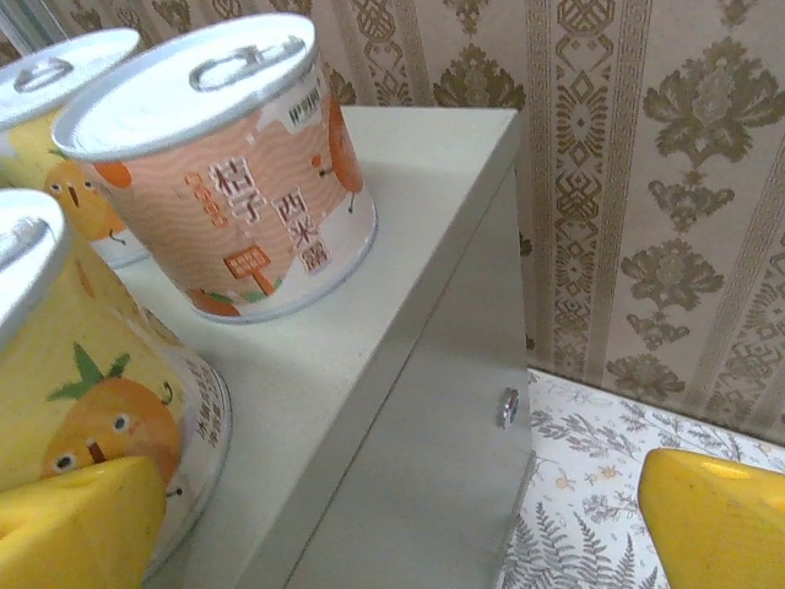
How far across, left or right, is the pink-orange can at pixel (221,184) from the jaws?
Answer: 43 mm left
Does the yellow pineapple can at pixel (74,405) lie left or right of the jaws?
Answer: left
How far away does the yellow pineapple can at pixel (74,405) sit from the point where this was shot?
Answer: 82 mm
How far is the pink-orange can at pixel (221,184) beyond where the jaws currently end, along the gripper axis?
Answer: 47 mm
Please report the up or down distance, in the wrist camera image, between the gripper's pointing line and the pink-orange can at pixel (221,184).
Answer: 47 mm up
